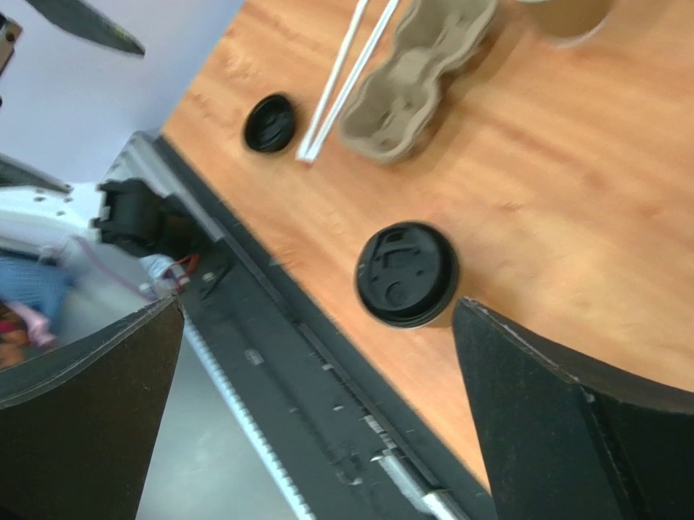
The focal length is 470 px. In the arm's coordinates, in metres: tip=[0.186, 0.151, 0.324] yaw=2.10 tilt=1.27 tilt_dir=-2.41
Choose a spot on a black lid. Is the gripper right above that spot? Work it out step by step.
Black lid: pixel (407, 266)
Where the gripper would land: (523, 376)
Offset right in the picture ≈ -0.056 m
Offset up in the picture ≈ 0.079 m
Picture right, in the arm's axes = (cos(yaw), sin(yaw)) = (cos(2.10), sin(2.10)) = (-0.505, 0.863)
Picture up, in the arm's axes = (-sin(yaw), cos(yaw)) = (-0.863, -0.505)
Move = offset right · picture right + offset up · picture up = -0.056 · (-0.505, 0.863) + 0.079 · (-0.863, -0.505) = (-0.040, -0.088) m
Target = tip + move = (0.186, 0.151) + (-0.040, -0.088) = (0.146, 0.063) m
Length of the move = √((-0.040)² + (-0.088)²) = 0.097 m
Lined up (within 0.02 m)? 0.097 ≥ 0.02, so no
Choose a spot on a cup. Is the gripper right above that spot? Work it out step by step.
Cup: pixel (569, 14)
Where the gripper would land: (523, 376)
Offset right in the picture ≈ 0.088 m
Offset up in the picture ≈ 0.299 m
Picture right, in the arm's axes = (cos(yaw), sin(yaw)) = (cos(2.10), sin(2.10)) = (-0.505, 0.863)
Picture up, in the arm's axes = (-sin(yaw), cos(yaw)) = (-0.863, -0.505)
Move = offset right · picture right + offset up · picture up = 0.088 · (-0.505, 0.863) + 0.299 · (-0.863, -0.505) = (-0.302, -0.075) m
Target = tip + move = (0.186, 0.151) + (-0.302, -0.075) = (-0.116, 0.076) m
Length of the move = √((-0.302)² + (-0.075)²) = 0.311 m
Lined up (within 0.02 m)? 0.311 ≥ 0.02, so no
